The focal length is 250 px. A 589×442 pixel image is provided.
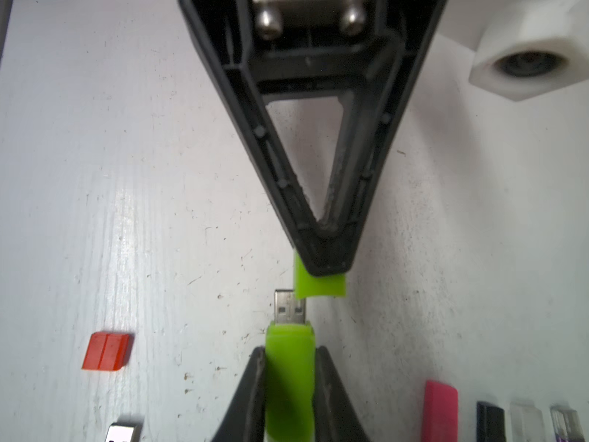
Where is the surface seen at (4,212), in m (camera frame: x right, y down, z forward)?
(-0.167, -0.005, 0.139)

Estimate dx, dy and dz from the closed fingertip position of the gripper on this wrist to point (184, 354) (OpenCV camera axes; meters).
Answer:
(-0.062, 0.021, 0.045)

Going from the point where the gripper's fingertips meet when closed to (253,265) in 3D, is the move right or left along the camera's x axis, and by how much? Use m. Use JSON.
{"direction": "left", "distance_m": 0.025}

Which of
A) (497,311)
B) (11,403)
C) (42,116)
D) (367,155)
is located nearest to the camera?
(367,155)

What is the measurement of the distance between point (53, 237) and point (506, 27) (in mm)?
234

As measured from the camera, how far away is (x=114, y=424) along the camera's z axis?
124mm

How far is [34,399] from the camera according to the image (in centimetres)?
12.2

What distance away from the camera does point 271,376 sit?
90mm

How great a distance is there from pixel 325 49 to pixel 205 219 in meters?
0.126

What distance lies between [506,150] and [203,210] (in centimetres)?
28.1

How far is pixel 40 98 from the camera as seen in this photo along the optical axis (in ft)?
0.524

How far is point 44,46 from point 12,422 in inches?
8.45

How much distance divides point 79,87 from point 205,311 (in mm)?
167

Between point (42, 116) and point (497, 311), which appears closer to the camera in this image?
point (42, 116)

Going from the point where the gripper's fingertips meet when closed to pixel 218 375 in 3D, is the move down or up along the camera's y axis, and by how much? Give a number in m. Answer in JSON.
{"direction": "down", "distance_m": 0.033}

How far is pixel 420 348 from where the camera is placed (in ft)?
0.567

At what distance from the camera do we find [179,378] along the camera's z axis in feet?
0.451

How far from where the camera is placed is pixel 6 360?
0.406ft

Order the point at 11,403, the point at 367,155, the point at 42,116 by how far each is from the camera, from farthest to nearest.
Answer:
the point at 42,116
the point at 11,403
the point at 367,155

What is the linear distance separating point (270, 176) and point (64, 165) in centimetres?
16.2

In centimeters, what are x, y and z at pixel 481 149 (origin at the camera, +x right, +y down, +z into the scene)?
(17.5, -6.2, 23.5)

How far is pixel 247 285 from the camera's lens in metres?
0.158

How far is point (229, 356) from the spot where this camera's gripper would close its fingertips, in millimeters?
67

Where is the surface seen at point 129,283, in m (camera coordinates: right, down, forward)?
(-0.097, 0.034, 0.144)

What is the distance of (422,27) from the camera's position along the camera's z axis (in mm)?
61

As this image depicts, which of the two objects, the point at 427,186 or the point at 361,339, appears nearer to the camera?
the point at 361,339

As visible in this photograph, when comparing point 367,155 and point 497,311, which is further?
point 497,311
